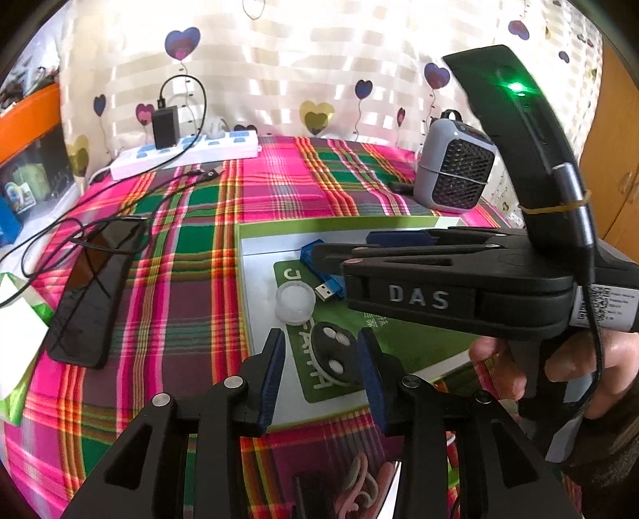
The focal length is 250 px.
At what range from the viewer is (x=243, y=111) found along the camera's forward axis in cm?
36.9

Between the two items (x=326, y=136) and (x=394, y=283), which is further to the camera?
(x=326, y=136)

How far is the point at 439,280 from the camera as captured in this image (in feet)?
0.227

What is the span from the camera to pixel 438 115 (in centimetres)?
44.6

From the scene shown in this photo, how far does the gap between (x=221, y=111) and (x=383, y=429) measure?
490 millimetres

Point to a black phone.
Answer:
[96,287]

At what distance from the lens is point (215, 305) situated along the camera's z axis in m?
0.170

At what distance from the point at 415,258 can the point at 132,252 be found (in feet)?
0.738

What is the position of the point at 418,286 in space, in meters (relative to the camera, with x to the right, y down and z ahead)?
(0.032, 0.005, 0.075)

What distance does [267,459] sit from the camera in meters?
0.108

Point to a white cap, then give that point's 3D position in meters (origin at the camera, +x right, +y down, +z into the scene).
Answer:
[296, 305], at (-0.015, 0.022, 0.159)

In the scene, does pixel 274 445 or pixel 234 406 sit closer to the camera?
pixel 234 406

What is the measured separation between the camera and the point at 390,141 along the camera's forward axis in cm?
48.8

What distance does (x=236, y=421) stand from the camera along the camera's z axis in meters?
0.063

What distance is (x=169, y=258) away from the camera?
190 mm

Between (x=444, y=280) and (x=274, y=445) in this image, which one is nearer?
(x=444, y=280)

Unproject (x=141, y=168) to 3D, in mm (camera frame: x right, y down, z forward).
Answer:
(-272, -158, 282)

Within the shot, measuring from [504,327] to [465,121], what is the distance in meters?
0.592

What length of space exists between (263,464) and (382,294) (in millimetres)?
116
